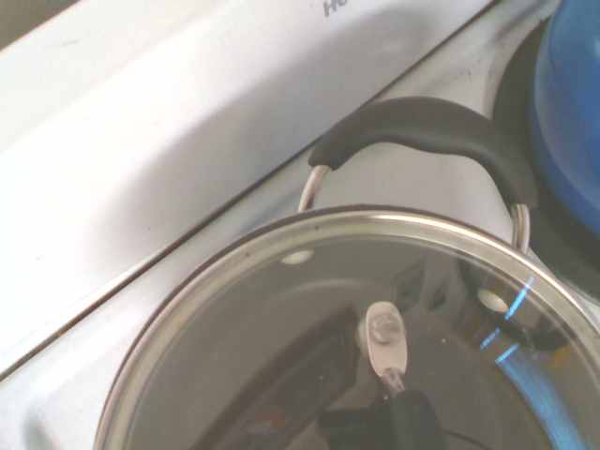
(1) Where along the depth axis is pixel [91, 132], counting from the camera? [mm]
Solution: 183 mm
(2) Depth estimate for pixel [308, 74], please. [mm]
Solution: 236 mm
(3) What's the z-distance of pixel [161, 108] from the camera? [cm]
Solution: 19.5 cm
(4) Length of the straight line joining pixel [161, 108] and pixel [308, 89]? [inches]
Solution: 2.9 in
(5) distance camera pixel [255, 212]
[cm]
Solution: 27.6 cm
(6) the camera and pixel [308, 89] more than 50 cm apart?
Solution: No
